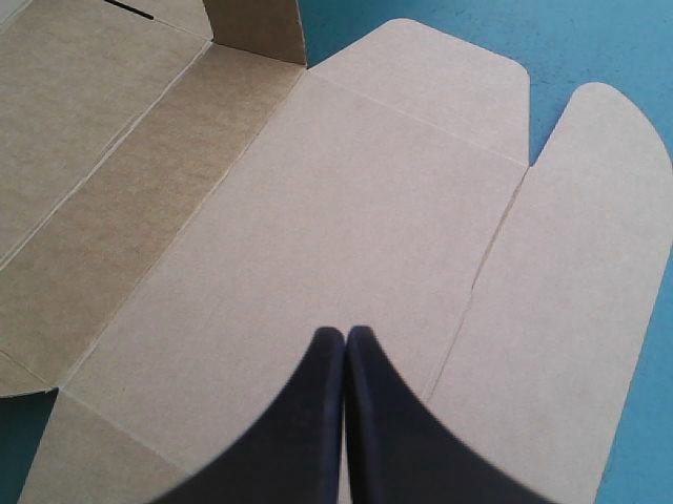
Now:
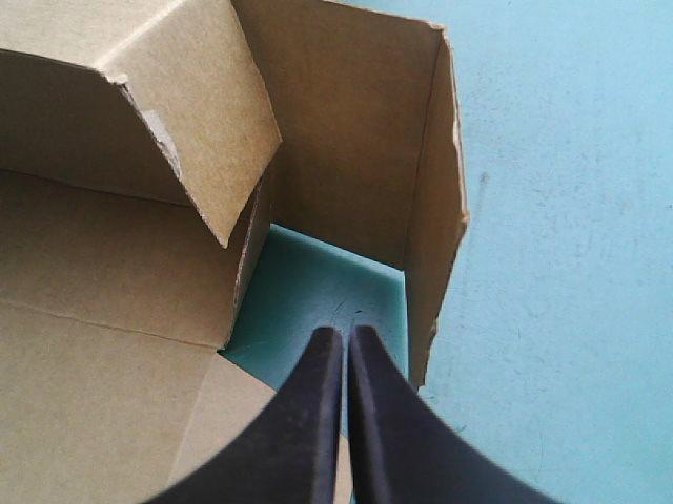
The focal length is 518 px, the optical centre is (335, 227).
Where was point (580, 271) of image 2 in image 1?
out of view
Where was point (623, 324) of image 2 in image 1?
out of view
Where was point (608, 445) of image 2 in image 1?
out of view
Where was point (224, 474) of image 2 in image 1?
on the gripper
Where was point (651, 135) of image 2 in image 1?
out of view
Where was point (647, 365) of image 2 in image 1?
out of view
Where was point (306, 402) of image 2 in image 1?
on the gripper
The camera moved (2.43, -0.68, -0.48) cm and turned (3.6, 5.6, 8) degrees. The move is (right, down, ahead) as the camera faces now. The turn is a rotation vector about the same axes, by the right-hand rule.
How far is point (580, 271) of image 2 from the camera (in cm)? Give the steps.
Match in image 1: out of view, so can't triangulate
Estimated depth: about 35.5 cm
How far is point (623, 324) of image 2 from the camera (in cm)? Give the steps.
Match in image 1: out of view, so can't triangulate
Estimated depth: about 33.5 cm
